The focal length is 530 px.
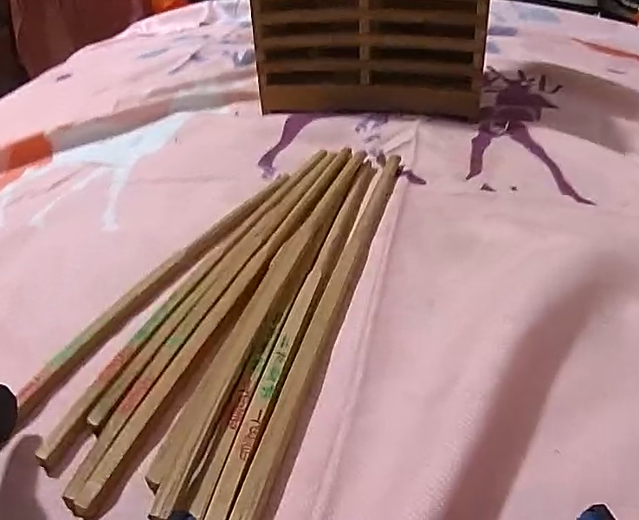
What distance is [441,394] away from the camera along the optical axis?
0.144 metres

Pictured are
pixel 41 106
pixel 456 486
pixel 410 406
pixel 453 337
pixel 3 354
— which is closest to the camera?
pixel 456 486

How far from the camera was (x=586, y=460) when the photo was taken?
12.6 cm

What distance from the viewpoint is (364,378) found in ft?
0.516

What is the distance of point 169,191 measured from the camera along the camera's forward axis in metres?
0.279

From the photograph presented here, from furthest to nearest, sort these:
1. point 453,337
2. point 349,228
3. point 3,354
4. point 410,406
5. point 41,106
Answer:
1. point 41,106
2. point 349,228
3. point 3,354
4. point 453,337
5. point 410,406

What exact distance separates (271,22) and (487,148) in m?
0.156

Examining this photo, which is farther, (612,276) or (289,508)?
(612,276)

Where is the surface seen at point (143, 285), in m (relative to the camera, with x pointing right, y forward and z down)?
(-0.072, 0.208, 0.008)

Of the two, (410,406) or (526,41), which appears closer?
(410,406)

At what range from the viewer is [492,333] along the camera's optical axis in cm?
15.8

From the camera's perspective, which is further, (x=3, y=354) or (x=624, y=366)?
(x=3, y=354)

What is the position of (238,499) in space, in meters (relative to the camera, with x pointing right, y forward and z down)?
(-0.022, 0.125, 0.060)

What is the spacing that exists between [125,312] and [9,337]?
2.20 inches

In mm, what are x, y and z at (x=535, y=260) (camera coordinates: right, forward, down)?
(82, 192, -2)

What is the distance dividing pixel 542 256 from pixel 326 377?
0.317 feet

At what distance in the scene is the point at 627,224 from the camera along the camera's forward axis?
0.716 ft

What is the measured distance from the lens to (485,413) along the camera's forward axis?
13.5cm

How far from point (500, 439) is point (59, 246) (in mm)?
224

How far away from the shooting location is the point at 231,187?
274 millimetres

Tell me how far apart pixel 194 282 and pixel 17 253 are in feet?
0.393

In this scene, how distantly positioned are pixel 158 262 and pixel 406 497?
153 millimetres

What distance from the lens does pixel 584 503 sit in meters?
0.116
